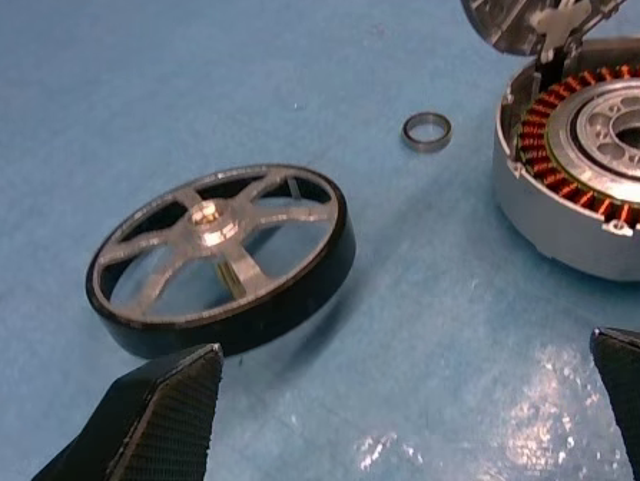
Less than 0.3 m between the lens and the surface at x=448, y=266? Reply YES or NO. YES
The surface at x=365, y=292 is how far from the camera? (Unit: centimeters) 18.7 cm
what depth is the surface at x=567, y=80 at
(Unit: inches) 7.8 in
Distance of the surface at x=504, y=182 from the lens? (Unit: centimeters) 18.0 cm
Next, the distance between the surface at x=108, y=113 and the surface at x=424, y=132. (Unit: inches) 5.8 in
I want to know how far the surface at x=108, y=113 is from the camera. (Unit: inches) 10.7 in
